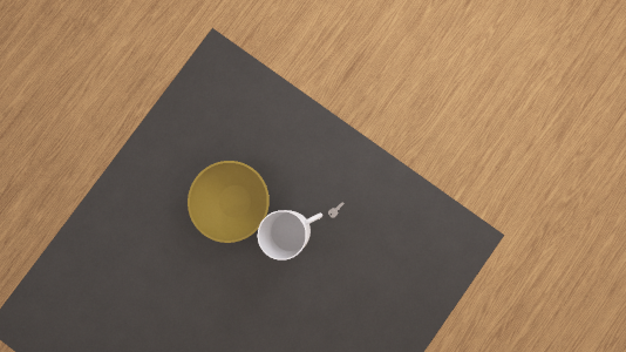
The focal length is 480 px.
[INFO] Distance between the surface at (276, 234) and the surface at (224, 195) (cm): 14.6
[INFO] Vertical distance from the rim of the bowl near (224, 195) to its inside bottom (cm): 5.6
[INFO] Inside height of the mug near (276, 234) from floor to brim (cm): 11.9
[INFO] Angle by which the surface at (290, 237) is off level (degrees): 0
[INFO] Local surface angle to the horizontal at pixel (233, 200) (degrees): 0
